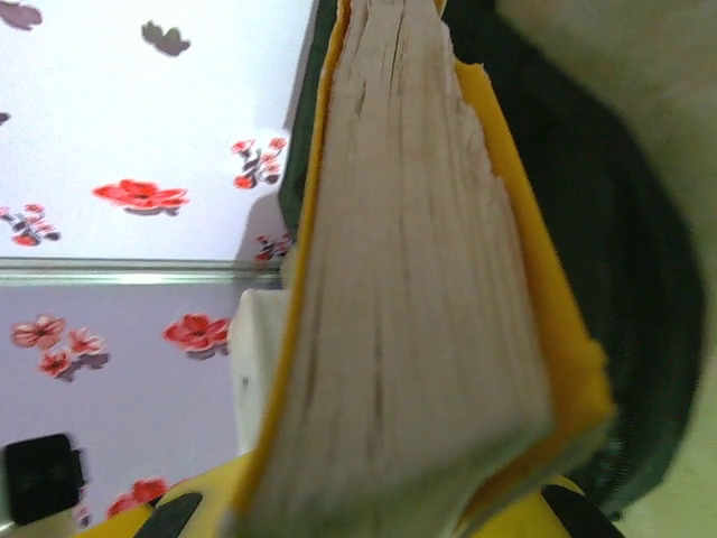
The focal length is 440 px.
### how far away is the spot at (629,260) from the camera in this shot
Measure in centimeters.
It's roughly 18 cm from the lens.

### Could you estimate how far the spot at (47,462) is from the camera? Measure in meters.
Its depth is about 0.24 m.

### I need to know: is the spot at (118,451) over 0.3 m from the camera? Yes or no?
Yes.

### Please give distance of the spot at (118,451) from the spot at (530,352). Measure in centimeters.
About 77 cm, straight-line.

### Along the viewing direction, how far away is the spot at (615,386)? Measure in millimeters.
It's roughly 178 mm from the lens.

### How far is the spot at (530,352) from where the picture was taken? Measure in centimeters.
Estimated at 6 cm.

